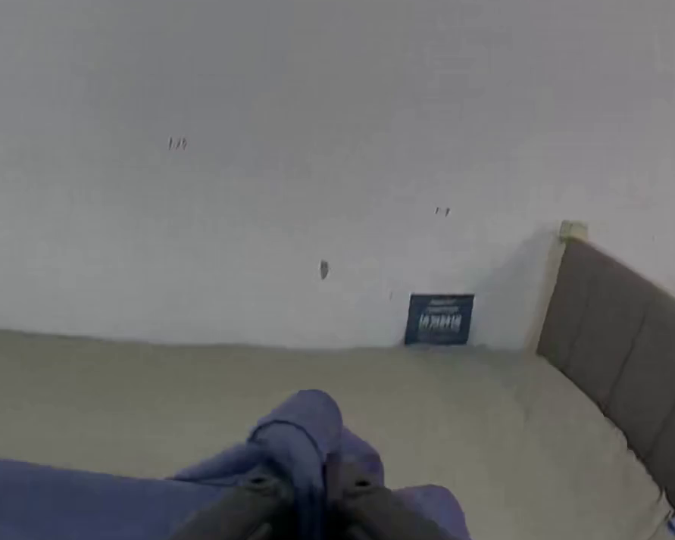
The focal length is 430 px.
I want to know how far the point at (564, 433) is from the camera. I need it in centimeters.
73.1

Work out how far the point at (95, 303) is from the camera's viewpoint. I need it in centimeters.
97.9

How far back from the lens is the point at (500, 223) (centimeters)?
102.5

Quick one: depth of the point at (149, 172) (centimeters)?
88.4

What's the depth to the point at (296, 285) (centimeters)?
102.4

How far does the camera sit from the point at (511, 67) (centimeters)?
88.6

